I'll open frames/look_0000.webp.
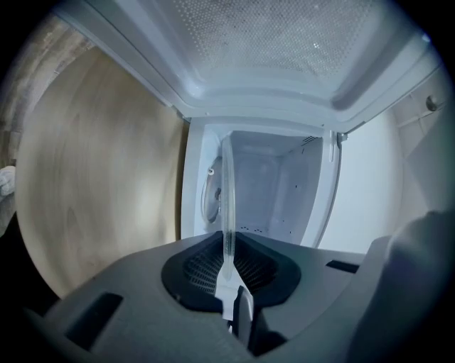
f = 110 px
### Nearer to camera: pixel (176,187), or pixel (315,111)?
pixel (315,111)

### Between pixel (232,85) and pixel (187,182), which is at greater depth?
pixel (187,182)

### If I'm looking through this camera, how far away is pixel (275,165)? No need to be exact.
368 millimetres

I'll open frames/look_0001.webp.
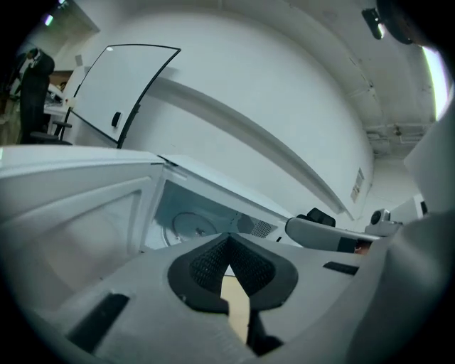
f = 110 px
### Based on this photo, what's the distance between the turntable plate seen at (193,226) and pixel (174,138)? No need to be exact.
821 millimetres

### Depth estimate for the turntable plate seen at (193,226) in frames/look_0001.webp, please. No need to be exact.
361 millimetres

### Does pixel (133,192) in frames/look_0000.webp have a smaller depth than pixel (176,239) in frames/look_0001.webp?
yes

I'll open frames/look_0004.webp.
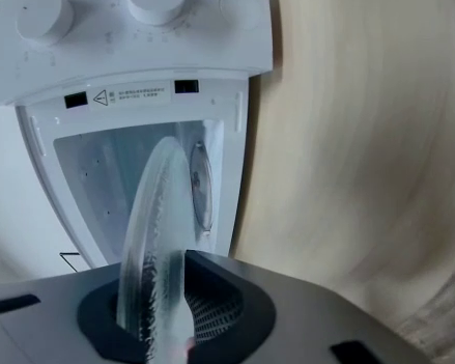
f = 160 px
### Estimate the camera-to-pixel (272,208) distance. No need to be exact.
185 millimetres

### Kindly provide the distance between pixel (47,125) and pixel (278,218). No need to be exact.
260 millimetres

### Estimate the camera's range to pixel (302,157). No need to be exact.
141 millimetres

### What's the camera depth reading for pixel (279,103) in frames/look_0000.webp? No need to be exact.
90 millimetres

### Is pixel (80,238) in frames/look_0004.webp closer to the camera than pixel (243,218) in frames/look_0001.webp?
yes

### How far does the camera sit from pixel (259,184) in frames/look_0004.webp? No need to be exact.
200 millimetres

